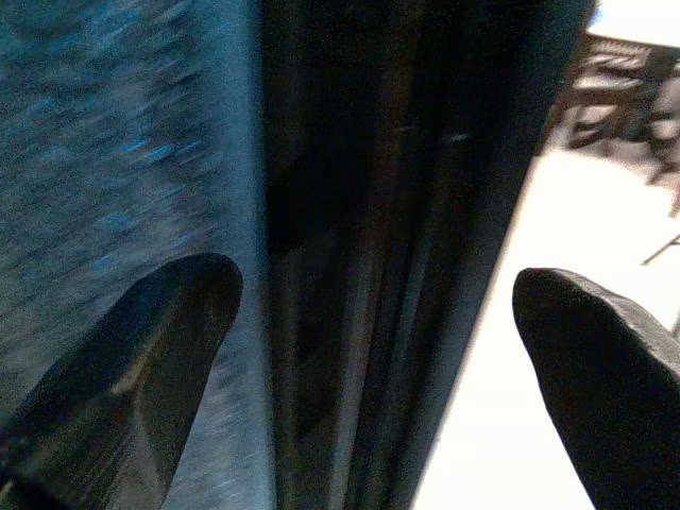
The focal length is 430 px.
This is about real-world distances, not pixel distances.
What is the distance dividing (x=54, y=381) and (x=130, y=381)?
0.014 m

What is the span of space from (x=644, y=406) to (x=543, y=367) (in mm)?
30

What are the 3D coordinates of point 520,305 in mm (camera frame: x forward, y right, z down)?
(109, 45, 14)

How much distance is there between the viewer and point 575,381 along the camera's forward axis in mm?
81

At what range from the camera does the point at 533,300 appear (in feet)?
0.327

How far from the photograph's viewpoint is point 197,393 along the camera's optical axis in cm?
8.2

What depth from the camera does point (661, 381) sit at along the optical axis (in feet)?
0.201

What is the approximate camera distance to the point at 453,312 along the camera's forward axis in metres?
0.124

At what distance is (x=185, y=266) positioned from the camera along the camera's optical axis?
3.17 inches

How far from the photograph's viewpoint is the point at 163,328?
65mm

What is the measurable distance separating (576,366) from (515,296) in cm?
3.2

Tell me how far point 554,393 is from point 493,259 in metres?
0.033

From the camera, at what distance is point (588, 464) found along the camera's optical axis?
7.7 centimetres

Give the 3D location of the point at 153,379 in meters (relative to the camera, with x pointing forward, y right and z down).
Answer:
(0.062, -0.026, 0.018)

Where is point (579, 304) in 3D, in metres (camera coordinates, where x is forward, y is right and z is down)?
(0.078, 0.043, 0.010)

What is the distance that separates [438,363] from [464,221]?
7.0 cm

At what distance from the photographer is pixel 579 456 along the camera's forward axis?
80 millimetres

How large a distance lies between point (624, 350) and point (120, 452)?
0.247 feet
